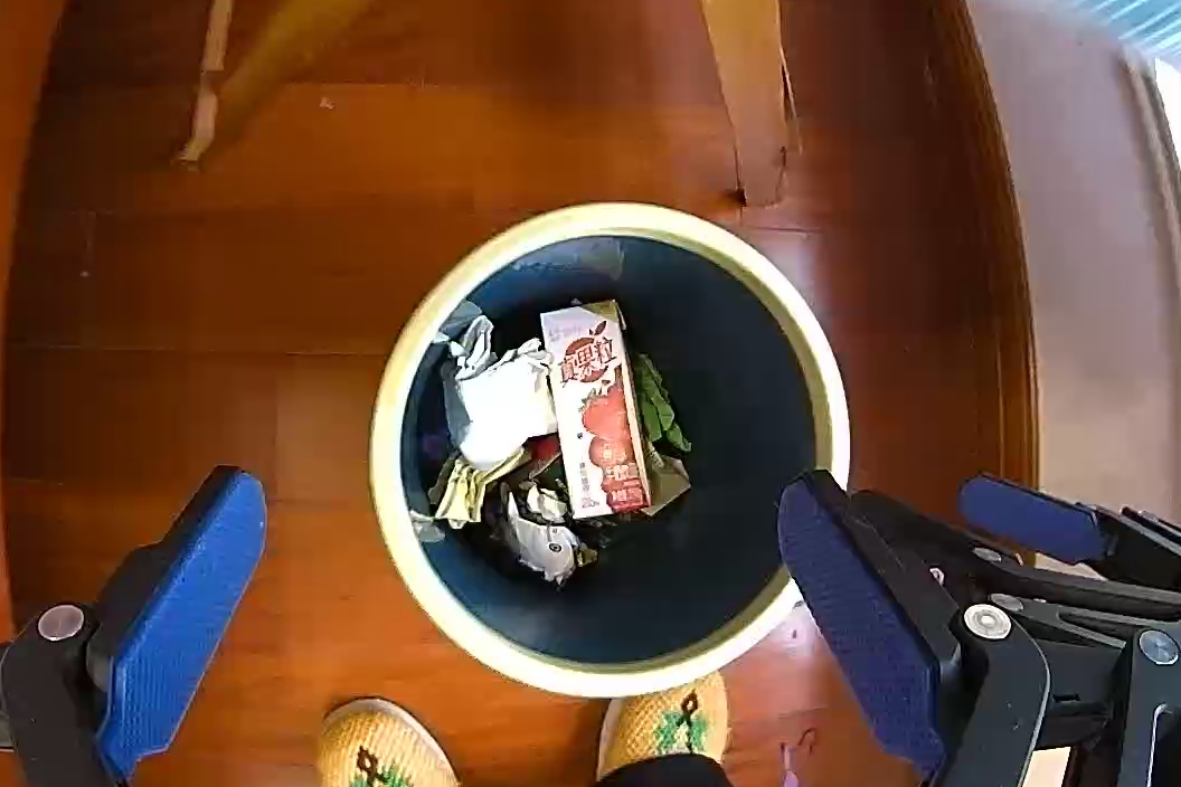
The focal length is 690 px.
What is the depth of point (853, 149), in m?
0.661
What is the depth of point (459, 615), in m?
0.297
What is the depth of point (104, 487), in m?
0.502
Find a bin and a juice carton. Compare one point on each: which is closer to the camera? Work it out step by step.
Bin: pixel (818, 358), depth ≈ 34.0 cm
Juice carton: pixel (594, 425), depth ≈ 44.0 cm
Compare the depths: 34.0 < 44.0
Closer to the camera: bin
